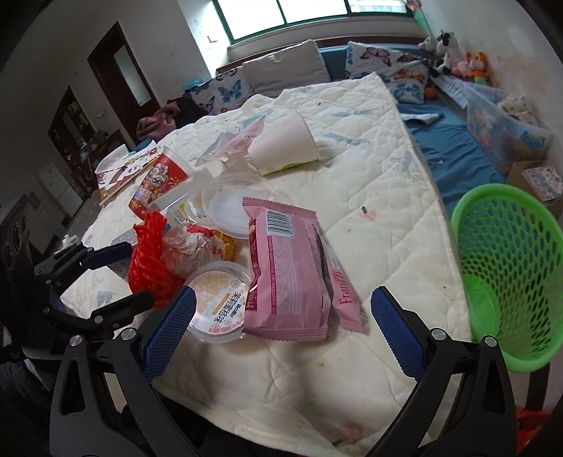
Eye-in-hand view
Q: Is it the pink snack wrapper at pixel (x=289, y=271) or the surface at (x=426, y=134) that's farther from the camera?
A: The surface at (x=426, y=134)
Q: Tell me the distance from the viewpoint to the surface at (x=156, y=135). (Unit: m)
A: 1.503 meters
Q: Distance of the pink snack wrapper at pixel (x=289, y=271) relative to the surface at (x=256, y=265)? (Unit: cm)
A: 2.4 centimeters
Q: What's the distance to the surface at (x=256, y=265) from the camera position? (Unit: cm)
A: 15.2 centimeters
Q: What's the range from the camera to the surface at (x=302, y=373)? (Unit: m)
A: 0.135 meters
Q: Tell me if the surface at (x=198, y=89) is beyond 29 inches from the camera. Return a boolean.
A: True
